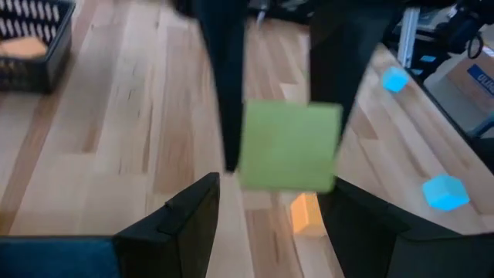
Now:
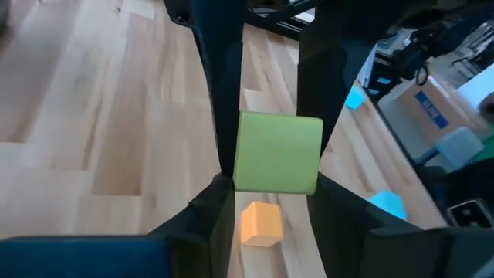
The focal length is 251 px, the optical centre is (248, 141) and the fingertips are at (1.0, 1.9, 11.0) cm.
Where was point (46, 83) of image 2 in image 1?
[105, 98]
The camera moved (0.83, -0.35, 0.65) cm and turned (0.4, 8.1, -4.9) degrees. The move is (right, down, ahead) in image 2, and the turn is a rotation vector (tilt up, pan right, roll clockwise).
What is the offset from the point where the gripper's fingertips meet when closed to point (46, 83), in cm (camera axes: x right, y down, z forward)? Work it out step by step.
Match in image 1: (105, 98)
Lens distortion: small
With the camera's turn undone = (105, 98) rotated by (-0.4, -8.1, 4.9) degrees = (59, 81)
Shift in x = 59 - 46 = 13 px
Pixels from centre = 59 - 248 = -189 px
Depth = (focal length * move right - pixels from centre * move ahead) / shift = (251 * 0.83 - (-189) * 0.65) / 13 = (208.33 - (-122.85)) / 13 = 331.18 / 13 = 25.5 cm
Right of the camera ~ -20.9 cm
Down from the camera ~ -5.9 cm
From the fingertips = (right, down, depth) - fingertips = (-20.9, -5.9, 25.5) - (1.0, 1.9, 11.0) = (-21.9, -7.8, 14.5) cm
Between the fingers? no
